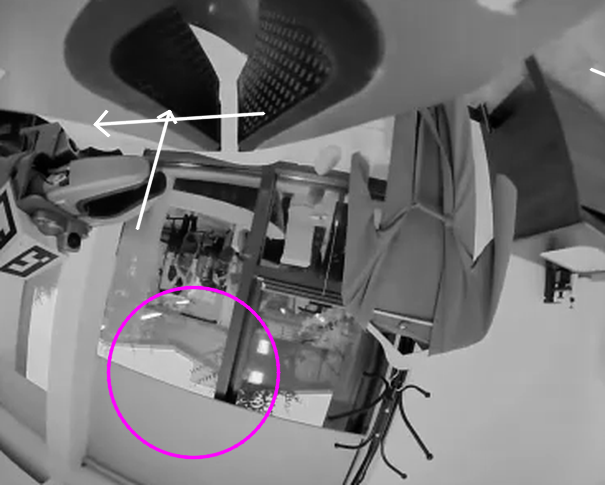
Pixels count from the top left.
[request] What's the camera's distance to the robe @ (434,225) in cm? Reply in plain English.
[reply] Approximately 79.4cm.
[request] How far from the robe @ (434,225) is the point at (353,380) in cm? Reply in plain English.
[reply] I'd say 92.4cm.
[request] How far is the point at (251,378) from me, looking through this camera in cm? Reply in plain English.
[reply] It's roughly 119.2cm from the lens.
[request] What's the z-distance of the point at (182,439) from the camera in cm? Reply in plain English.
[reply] Somewhere near 97.2cm.
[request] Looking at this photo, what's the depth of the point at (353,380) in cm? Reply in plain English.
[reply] Close to 126.6cm.
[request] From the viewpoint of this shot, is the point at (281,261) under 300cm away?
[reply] yes
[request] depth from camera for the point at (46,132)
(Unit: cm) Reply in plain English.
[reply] 16.4cm.
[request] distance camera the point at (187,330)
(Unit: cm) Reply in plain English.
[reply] Maybe 123.0cm.
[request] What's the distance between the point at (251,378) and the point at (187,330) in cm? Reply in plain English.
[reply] They're about 45.0cm apart.
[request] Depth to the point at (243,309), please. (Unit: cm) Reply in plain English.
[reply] It's roughly 118.8cm from the lens.
